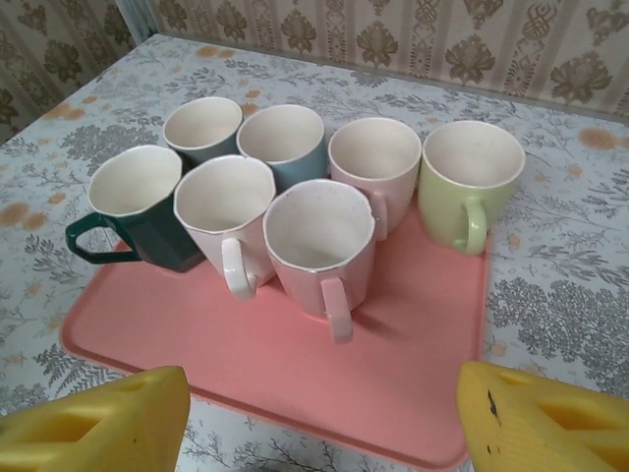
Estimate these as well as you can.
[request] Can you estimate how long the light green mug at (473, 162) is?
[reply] 117 mm
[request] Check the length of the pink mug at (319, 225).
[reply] 112 mm
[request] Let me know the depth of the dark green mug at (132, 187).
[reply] 356 mm
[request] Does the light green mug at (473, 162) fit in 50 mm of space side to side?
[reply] no
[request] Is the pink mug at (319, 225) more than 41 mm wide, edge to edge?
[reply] yes
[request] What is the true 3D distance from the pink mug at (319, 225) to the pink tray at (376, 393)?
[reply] 145 mm
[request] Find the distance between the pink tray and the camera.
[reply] 310 mm
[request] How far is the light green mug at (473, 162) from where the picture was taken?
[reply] 354 mm
